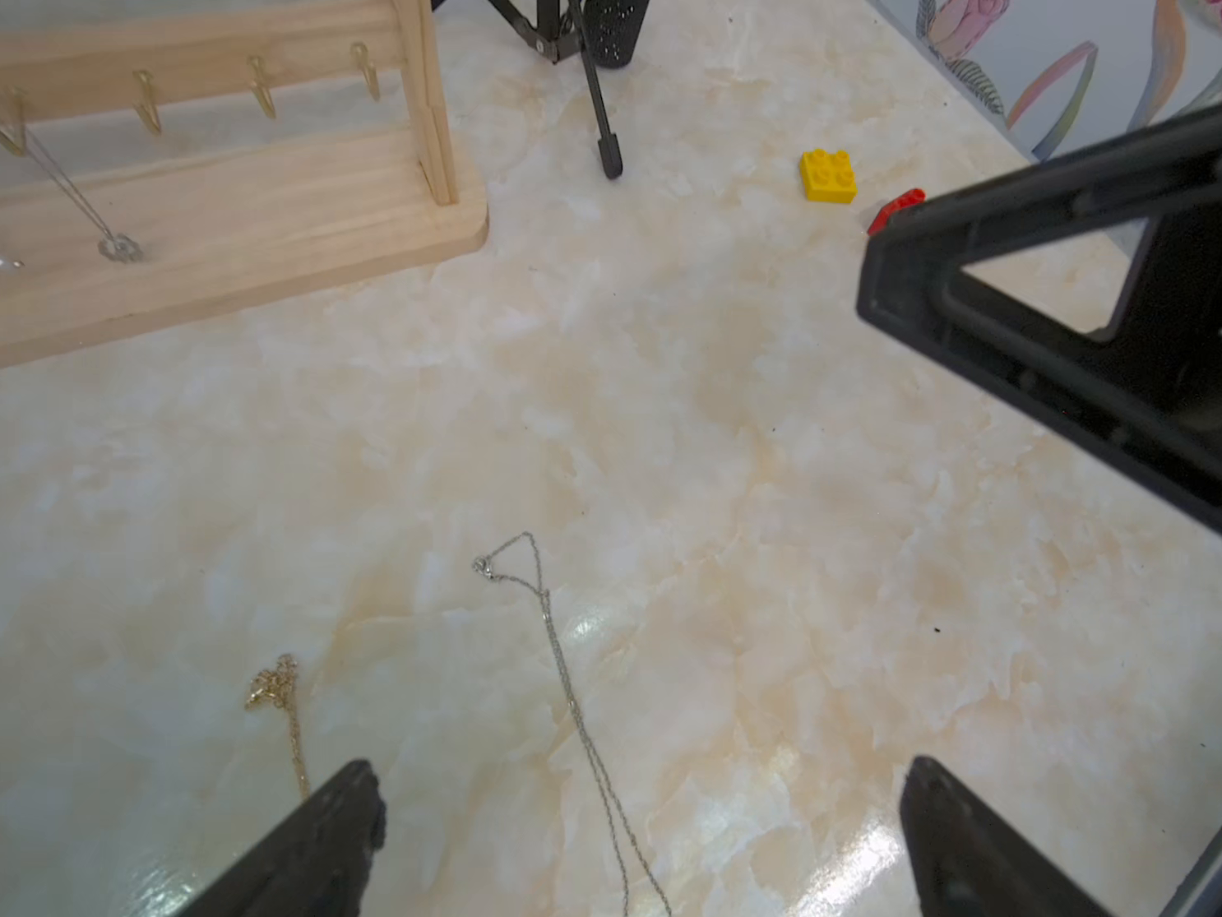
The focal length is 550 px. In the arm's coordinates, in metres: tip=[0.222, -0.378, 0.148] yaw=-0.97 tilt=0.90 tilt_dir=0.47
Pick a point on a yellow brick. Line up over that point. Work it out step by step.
Yellow brick: at (825, 169)
Going straight down, the gripper lands at: (588, 765)
Error right in the picture ≈ 0.137 m
Error up in the picture ≈ 0.324 m
Picture right, in the arm's axes = (cos(yaw), sin(yaw)) = (cos(-0.97), sin(-0.97)) = (0.565, -0.825)
Picture up, in the arm's axes = (-sin(yaw), cos(yaw)) = (0.825, 0.565)
Move = error right * picture right + error up * picture up = 0.137 * (0.565, -0.825) + 0.324 * (0.825, 0.565) = (0.345, 0.070) m
New position = tip + move = (0.222, -0.378) + (0.345, 0.070) = (0.567, -0.308) m
Distance to move = sqrt(0.345^2 + 0.070^2) = 0.352 m
Lined up to begin with (within 0.02 m)? 0.352 >= 0.02, so no
